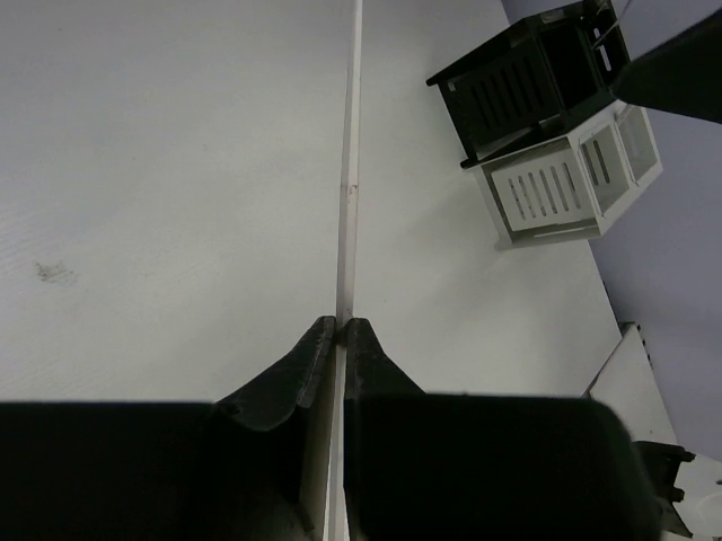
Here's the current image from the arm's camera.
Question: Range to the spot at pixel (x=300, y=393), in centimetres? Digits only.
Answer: 8

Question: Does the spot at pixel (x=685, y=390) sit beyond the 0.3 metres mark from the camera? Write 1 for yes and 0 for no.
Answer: 1

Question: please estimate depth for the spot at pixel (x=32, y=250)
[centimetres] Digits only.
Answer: 27

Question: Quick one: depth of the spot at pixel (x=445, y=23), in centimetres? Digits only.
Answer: 52

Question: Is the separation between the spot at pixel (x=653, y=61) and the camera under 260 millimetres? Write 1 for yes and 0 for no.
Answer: 1

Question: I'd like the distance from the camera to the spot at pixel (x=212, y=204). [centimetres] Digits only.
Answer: 34

